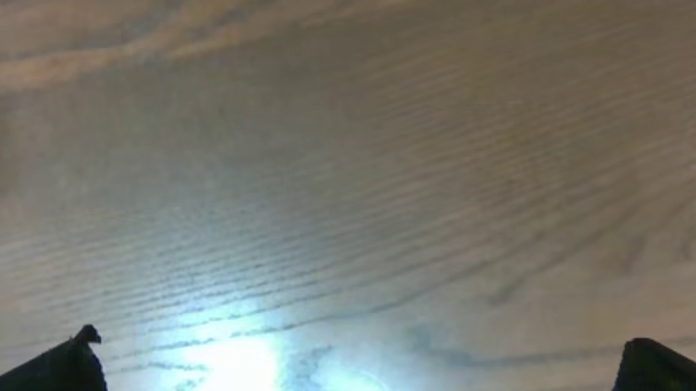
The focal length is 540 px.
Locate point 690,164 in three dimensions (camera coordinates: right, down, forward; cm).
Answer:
(19.6, -1.8, 30.4)

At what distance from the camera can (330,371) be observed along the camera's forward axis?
1.063ft

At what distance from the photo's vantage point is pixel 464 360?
1.062 feet

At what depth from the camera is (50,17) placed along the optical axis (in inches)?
11.27

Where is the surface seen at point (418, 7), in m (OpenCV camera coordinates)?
(0.038, -0.101, 0.287)

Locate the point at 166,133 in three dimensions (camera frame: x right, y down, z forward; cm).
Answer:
(-10.0, -3.4, 29.8)

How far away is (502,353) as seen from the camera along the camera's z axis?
0.32 m

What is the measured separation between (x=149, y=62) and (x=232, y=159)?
0.07 m

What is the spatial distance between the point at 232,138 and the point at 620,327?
0.25 meters

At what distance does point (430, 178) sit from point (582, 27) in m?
0.12

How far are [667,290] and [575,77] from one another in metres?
0.14

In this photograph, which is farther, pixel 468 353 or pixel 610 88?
pixel 468 353

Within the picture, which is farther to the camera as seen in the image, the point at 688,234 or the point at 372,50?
the point at 688,234

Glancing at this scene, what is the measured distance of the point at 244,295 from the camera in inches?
12.40

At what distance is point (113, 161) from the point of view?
0.30 metres

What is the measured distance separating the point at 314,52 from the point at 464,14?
3.31 inches

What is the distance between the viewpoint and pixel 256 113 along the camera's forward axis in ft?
0.97

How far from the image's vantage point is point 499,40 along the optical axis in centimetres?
29.1

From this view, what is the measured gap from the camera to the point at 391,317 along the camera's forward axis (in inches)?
12.54

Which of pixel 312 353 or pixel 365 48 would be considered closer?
pixel 365 48

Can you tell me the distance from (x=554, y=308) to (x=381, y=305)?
0.10m
